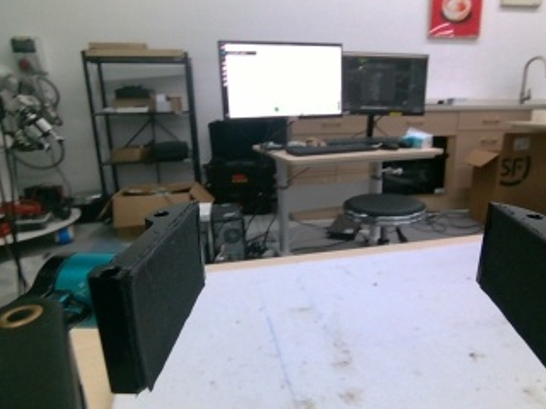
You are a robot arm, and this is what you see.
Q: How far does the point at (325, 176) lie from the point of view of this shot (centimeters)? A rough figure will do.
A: Around 263 cm
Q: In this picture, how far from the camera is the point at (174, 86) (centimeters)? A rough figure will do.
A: Around 308 cm
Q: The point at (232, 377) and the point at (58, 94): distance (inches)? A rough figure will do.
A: Around 127 in
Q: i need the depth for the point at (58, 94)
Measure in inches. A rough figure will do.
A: Around 116 in
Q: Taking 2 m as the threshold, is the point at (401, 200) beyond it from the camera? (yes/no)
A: No
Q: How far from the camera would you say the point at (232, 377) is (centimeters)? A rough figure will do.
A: Around 31 cm
